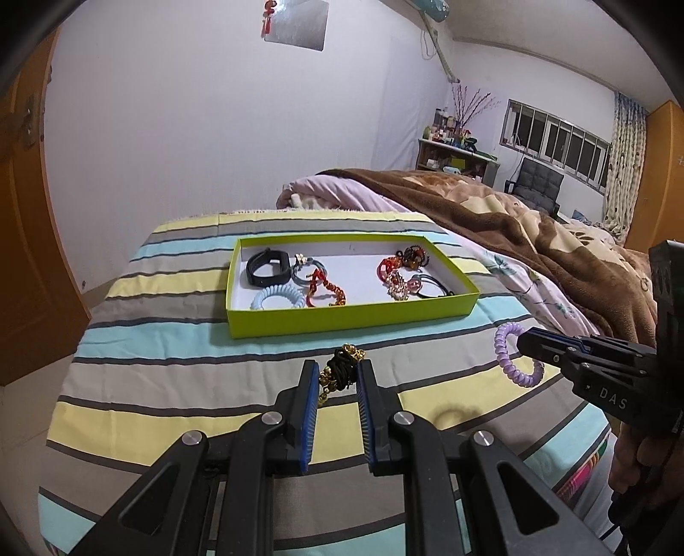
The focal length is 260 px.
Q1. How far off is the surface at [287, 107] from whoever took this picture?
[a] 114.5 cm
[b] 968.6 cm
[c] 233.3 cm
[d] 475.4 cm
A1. [a]

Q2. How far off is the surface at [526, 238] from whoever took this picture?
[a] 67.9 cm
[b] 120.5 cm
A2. [a]

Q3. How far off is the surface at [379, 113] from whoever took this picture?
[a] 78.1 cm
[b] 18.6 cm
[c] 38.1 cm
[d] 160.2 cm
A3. [d]

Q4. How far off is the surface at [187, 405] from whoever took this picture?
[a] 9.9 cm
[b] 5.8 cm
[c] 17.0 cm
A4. [c]

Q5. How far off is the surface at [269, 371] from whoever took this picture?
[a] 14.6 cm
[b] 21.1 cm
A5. [b]

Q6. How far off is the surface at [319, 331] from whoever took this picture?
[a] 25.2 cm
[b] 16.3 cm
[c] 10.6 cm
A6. [a]

